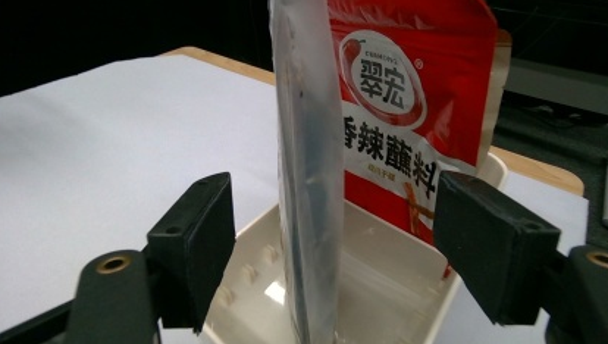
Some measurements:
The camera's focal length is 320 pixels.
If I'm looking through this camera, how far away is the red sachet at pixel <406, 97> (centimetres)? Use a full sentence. The distance from the camera to the red sachet at pixel <406, 97> is 19.1 centimeters.
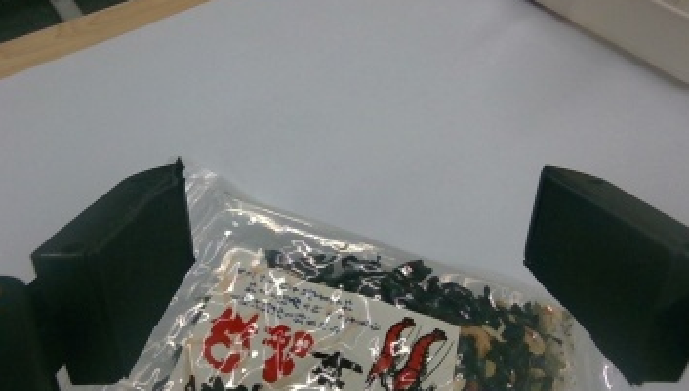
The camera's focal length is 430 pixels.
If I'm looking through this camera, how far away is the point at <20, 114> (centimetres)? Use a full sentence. The distance from the camera to the point at <20, 114> is 28.8 centimeters.
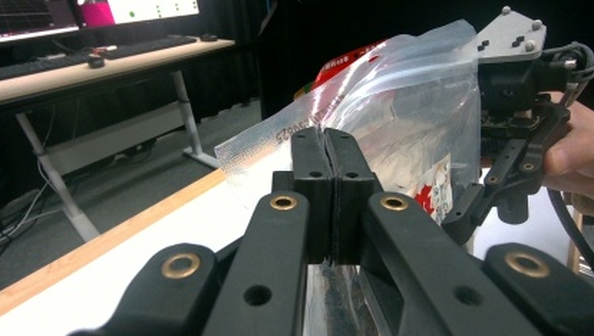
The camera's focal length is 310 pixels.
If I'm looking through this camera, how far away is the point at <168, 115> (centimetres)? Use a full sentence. The distance from the camera to the point at <168, 115> is 184.0 centimeters.
